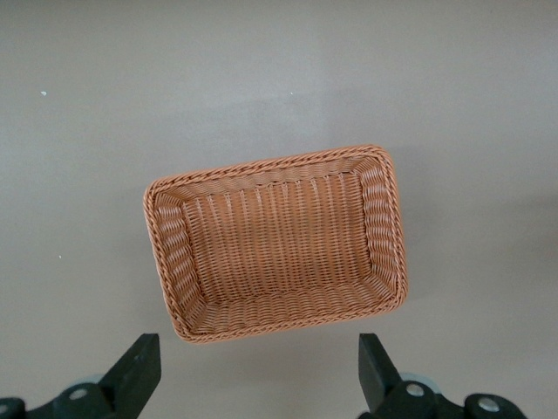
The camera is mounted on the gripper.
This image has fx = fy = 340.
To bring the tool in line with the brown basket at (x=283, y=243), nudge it right.
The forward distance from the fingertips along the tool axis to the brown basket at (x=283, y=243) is 33.1 cm.
